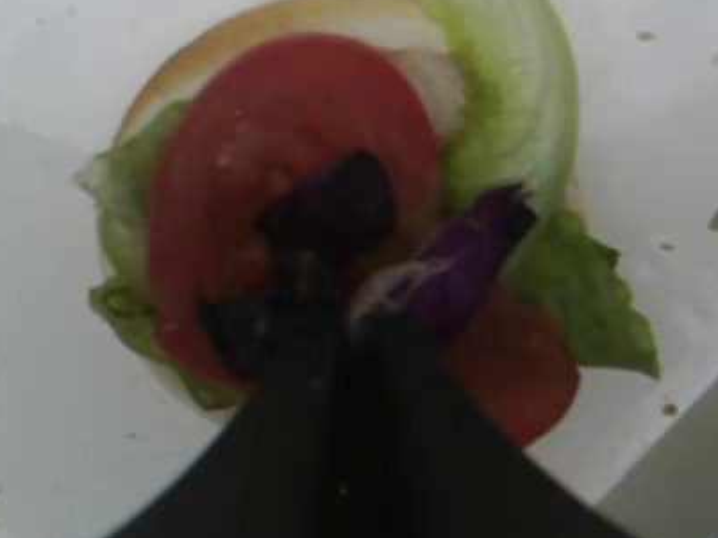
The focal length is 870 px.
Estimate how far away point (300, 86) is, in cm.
14.6
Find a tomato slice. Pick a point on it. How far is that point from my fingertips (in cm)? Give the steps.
Where the fingertips would meet: at (359, 379), depth ≈ 12.1 cm
Tomato slice: at (304, 100), depth ≈ 14.6 cm
Ahead = object depth - fingertip depth = 14.6 - 12.1 = 2.5 cm
Right of the fingertips ≈ -0.9 cm
Down from the fingertips ≈ -4.1 cm
Straight-line distance = √(ahead² + right² + down²) = √(2.5² + (-0.9)² + (-4.1)²) = 4.9 cm
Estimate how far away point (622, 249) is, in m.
0.18
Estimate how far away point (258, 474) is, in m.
0.08
